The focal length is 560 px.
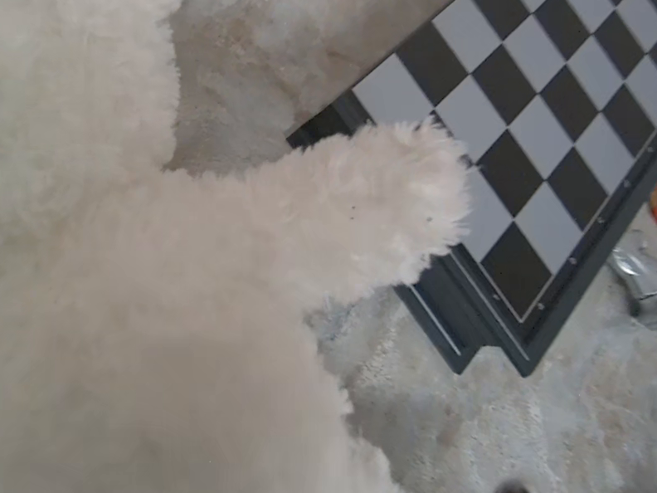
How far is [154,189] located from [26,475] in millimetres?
67

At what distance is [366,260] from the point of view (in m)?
0.152

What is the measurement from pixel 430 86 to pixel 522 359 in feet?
0.353

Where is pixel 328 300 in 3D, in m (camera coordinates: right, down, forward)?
(-0.002, 0.014, 0.157)

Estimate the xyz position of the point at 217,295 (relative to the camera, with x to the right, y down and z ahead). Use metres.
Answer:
(-0.028, 0.011, 0.133)

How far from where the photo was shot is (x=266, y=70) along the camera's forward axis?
245 millimetres

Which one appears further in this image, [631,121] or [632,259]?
[632,259]

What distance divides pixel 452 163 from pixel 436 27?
0.119 meters

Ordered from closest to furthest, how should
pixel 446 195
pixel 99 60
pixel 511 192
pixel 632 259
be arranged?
pixel 99 60, pixel 446 195, pixel 511 192, pixel 632 259

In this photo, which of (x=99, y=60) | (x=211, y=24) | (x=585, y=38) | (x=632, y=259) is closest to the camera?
(x=99, y=60)

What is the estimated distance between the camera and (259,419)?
13.0 centimetres

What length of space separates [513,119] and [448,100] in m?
0.036

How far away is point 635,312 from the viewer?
0.339m

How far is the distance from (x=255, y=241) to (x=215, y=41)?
0.128 metres

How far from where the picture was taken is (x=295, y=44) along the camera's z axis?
0.839 ft

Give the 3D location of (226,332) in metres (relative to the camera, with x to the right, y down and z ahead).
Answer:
(-0.025, 0.019, 0.131)

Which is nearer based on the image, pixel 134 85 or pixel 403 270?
pixel 134 85

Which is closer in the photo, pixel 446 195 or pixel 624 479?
pixel 446 195

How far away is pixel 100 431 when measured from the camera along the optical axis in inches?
4.59

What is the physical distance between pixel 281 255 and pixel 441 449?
153 millimetres

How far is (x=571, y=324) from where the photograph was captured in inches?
12.45

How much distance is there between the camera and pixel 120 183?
13.2cm

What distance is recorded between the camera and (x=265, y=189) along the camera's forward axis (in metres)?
0.148
